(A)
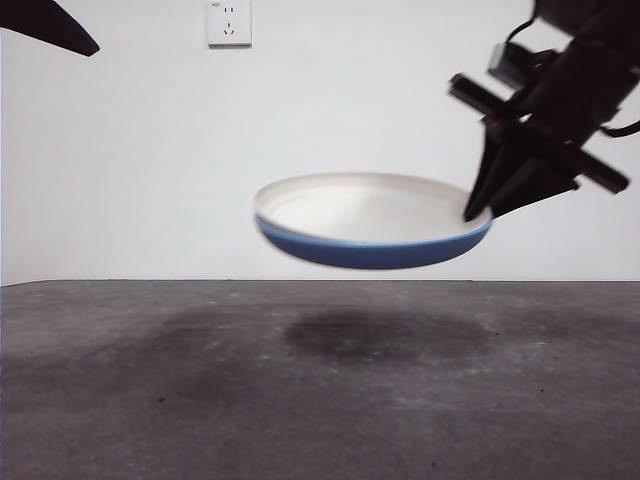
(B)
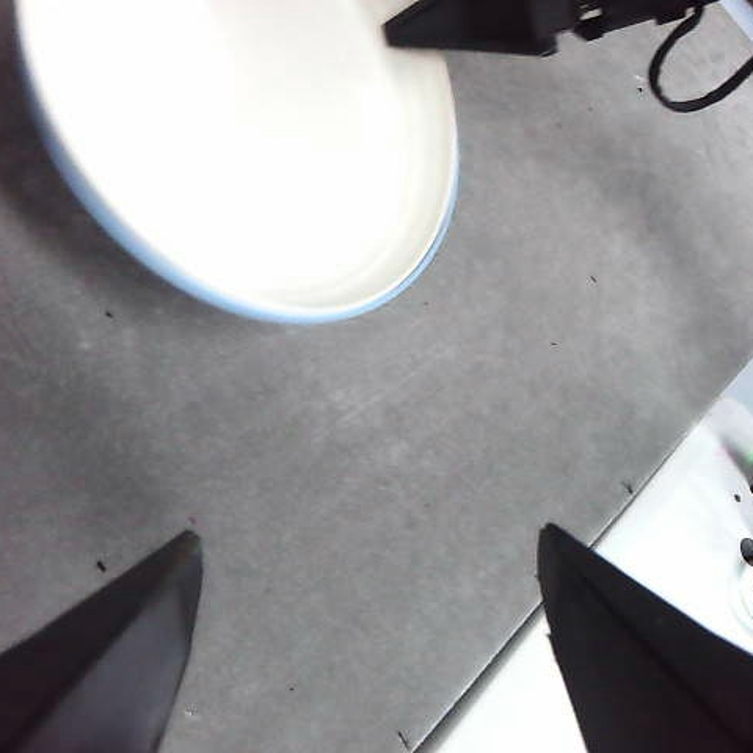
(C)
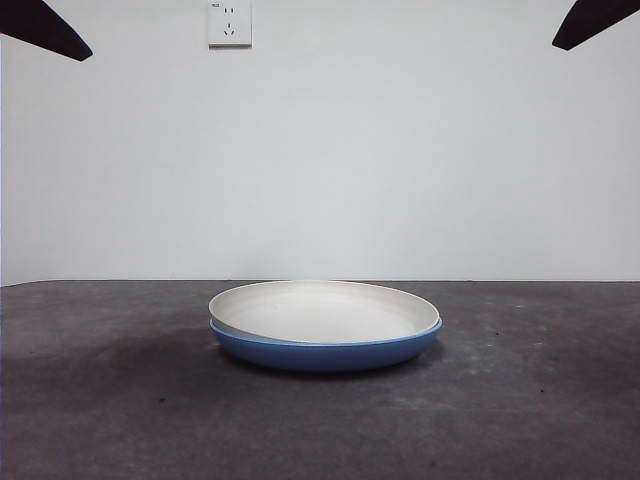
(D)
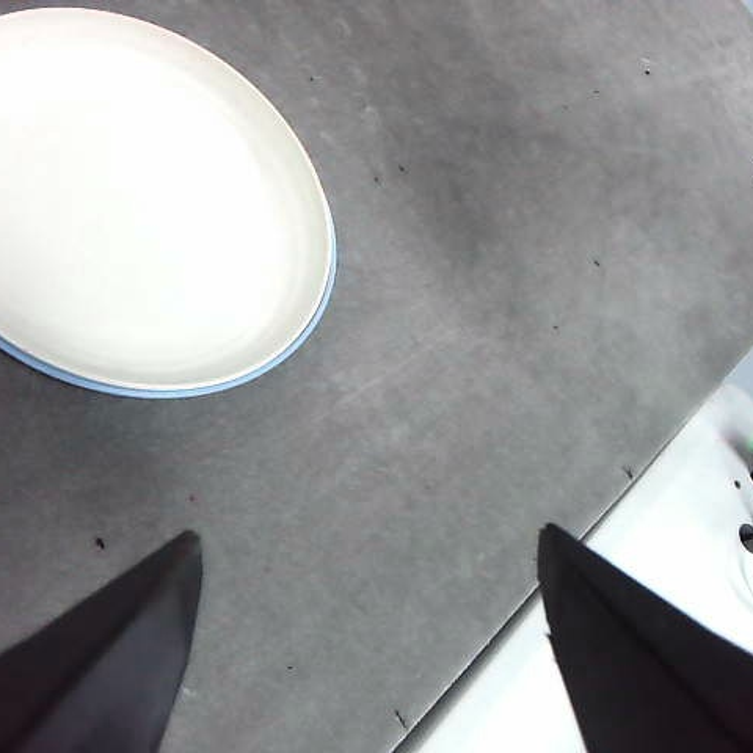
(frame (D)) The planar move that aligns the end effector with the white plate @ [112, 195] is 13.4 cm left and 3.0 cm up.
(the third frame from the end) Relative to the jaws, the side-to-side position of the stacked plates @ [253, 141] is 5.6 cm left.
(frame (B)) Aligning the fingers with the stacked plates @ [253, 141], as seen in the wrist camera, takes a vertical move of 5.8 cm up.
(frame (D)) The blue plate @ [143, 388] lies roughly 22.6 cm from the fingertips.
